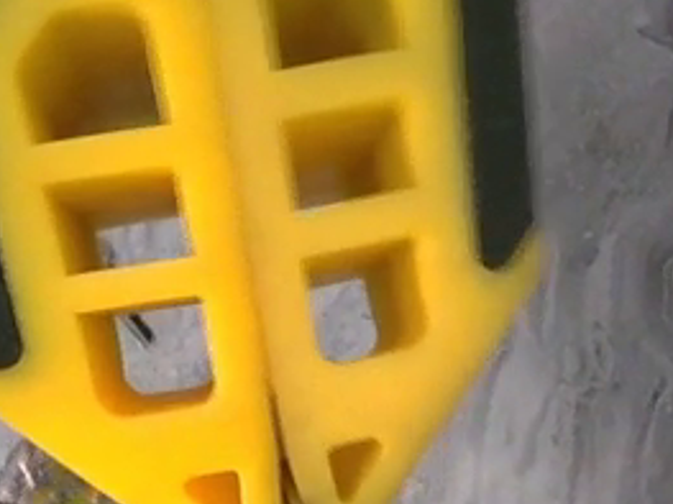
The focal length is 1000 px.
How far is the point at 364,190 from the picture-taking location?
9.8cm

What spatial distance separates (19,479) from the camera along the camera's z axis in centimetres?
25.3

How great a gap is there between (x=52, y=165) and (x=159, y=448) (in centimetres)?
2.6

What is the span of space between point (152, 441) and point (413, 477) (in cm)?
18.0

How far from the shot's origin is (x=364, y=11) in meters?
0.086

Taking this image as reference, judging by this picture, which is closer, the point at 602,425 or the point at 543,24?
the point at 602,425

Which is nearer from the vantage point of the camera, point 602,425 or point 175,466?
point 175,466

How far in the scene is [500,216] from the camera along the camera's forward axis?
88 millimetres

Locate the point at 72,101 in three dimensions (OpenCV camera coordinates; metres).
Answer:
(-0.024, -0.013, 0.089)

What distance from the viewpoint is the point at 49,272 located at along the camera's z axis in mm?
81

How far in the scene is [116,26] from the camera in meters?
0.081

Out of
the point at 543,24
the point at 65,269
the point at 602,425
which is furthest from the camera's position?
the point at 543,24

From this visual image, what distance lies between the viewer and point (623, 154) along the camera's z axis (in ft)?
0.974

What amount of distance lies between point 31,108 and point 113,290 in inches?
0.63

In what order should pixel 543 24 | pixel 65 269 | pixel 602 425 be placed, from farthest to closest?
pixel 543 24 → pixel 602 425 → pixel 65 269

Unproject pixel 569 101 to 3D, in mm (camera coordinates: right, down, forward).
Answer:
(70, -45, 303)

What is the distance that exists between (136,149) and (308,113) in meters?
0.014

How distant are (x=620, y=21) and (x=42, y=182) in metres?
0.270

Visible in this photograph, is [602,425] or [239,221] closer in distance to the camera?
[239,221]

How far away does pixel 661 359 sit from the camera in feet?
0.894

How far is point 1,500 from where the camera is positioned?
0.251 meters

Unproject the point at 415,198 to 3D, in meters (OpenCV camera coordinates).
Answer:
(0.007, -0.005, 0.086)
